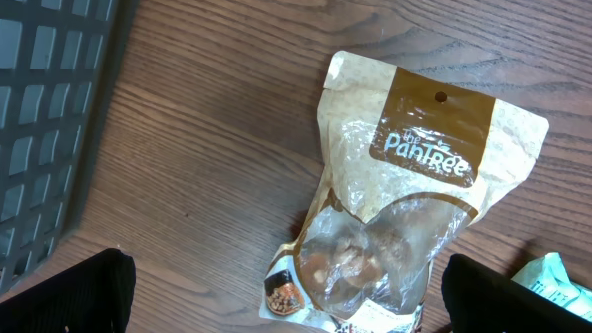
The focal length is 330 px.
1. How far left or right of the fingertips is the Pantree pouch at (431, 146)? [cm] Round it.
Probably 10 cm to the right.
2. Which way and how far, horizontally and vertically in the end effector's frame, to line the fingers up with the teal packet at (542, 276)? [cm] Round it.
Move the gripper 18 cm to the right and 10 cm down.
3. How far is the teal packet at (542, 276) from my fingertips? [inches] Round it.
My estimate: 9 in.
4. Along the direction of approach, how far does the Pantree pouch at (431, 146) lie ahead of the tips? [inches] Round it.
Looks like 5 in.
